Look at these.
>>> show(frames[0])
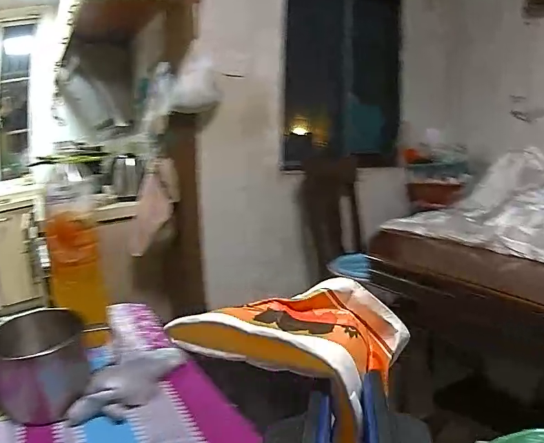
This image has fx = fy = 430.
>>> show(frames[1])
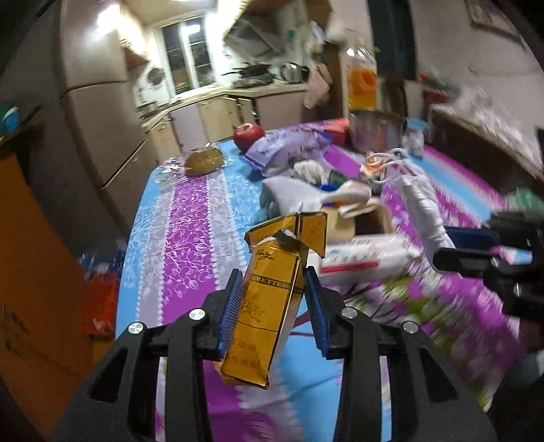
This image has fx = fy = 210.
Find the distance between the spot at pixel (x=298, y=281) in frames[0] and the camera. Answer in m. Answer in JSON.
{"estimate_m": 1.82}
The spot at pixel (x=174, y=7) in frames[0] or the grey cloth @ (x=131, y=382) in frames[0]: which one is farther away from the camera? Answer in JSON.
{"estimate": "spot at pixel (x=174, y=7) in frames[0]"}
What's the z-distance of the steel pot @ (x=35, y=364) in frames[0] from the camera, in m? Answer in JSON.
{"estimate_m": 0.38}
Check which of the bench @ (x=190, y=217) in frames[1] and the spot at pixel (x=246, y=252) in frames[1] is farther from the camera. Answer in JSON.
{"estimate": "bench @ (x=190, y=217) in frames[1]"}
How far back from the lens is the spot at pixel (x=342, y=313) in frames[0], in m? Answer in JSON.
{"estimate_m": 0.16}
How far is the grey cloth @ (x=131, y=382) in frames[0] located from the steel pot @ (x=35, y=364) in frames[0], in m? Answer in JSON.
{"estimate_m": 0.11}
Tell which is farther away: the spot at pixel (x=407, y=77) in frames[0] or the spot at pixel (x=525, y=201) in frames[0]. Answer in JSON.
{"estimate": "spot at pixel (x=407, y=77) in frames[0]"}
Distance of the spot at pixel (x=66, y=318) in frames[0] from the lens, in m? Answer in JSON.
{"estimate_m": 0.49}
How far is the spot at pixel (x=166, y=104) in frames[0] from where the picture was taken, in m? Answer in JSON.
{"estimate_m": 1.45}
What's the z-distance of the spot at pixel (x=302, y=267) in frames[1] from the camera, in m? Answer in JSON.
{"estimate_m": 0.10}
